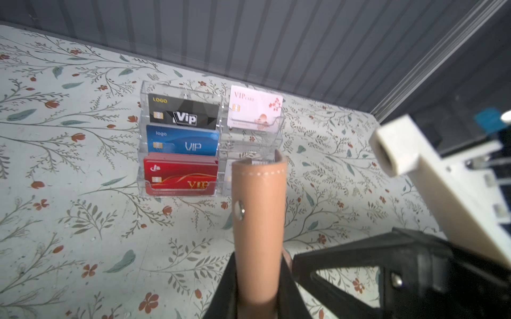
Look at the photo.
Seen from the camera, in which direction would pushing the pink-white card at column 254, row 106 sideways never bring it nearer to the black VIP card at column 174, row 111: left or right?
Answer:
Right
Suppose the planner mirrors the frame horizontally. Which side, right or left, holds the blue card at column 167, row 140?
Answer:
Right
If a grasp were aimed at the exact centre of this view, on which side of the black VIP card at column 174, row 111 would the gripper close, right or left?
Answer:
Right
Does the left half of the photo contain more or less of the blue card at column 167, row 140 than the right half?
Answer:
More
